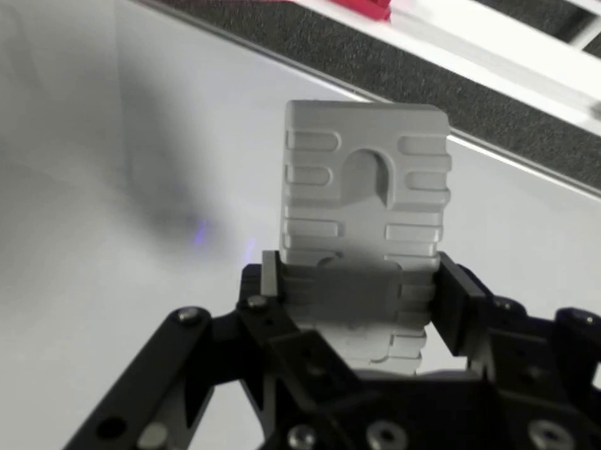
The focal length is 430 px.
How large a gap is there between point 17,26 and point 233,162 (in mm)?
300

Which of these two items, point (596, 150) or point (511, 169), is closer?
point (511, 169)

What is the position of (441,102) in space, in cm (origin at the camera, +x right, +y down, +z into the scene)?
(51.6, -45.6, 162.6)

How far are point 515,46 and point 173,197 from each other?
0.600 meters

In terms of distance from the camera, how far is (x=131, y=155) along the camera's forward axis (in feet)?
1.772

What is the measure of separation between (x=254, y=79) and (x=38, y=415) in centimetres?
55.1

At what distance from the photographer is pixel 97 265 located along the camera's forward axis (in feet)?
1.823

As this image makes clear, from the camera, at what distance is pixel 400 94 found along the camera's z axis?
1.634m

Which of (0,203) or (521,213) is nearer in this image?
(0,203)

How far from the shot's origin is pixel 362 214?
0.485 feet

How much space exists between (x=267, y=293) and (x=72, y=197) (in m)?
0.496

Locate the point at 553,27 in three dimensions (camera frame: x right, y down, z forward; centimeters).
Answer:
(74.8, -58.9, 133.0)

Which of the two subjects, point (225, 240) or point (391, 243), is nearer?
point (391, 243)

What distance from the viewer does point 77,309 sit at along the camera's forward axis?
0.559 meters

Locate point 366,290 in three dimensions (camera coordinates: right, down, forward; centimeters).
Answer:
(2.3, 2.3, 15.4)

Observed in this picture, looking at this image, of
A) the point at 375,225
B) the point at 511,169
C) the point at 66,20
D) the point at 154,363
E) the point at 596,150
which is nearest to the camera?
the point at 154,363

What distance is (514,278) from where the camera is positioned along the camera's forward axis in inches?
27.66

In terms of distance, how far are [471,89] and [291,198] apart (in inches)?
63.20

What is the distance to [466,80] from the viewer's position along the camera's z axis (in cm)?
153.3

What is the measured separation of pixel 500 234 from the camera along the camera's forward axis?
68.6cm

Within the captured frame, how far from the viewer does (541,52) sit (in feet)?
2.400

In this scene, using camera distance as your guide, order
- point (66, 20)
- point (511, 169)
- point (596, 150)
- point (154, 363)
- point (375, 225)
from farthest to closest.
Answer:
point (596, 150)
point (511, 169)
point (66, 20)
point (375, 225)
point (154, 363)

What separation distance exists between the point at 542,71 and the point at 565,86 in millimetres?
54
